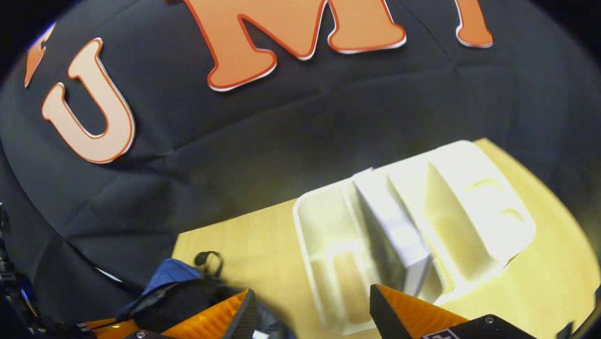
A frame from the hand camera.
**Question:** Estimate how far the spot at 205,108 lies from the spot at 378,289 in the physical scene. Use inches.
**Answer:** Approx. 15.8 in

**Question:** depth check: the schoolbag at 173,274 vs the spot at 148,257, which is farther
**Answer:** The spot at 148,257

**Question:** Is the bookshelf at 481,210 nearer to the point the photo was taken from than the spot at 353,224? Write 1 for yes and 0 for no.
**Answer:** 1

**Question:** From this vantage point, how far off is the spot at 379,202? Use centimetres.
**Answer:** Approx. 24.9 cm

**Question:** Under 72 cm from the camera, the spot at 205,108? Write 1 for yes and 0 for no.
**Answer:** 1

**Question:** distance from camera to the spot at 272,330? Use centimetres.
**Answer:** Approx. 30.1 cm

